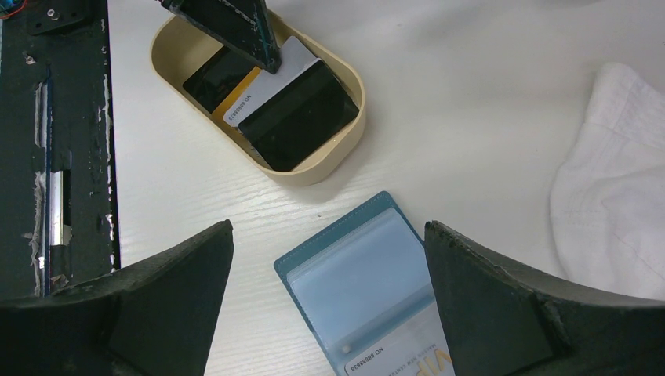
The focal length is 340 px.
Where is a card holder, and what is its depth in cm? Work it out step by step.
Location: (354, 274)
Endpoints: (327, 227), (393, 329)
Apparent span = √((393 − 327)² + (329 − 227)²) = 121 px
Real span ≈ 8.5 cm
Distance from the camera = focal length × real span ÷ apparent span = 340 × 8.5 ÷ 121 = 23.9 cm
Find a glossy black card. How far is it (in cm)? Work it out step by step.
Location: (310, 110)
Endpoints: (258, 152), (340, 85)
Apparent span = √((340 − 258)² + (152 − 85)²) = 106 px
Real span ≈ 8.8 cm
Distance from the camera = focal length × real span ÷ apparent span = 340 × 8.8 ÷ 106 = 28.2 cm
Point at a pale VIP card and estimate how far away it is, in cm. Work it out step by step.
Location: (299, 59)
Endpoints: (224, 113), (306, 47)
Apparent span = √((306 − 224)² + (113 − 47)²) = 105 px
Real span ≈ 8.8 cm
Distance from the camera = focal length × real span ÷ apparent span = 340 × 8.8 ÷ 105 = 28.5 cm
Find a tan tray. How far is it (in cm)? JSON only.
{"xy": [183, 47], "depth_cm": 30.6}
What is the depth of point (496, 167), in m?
0.26
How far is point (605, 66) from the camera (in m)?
0.25
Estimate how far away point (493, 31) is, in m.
0.29
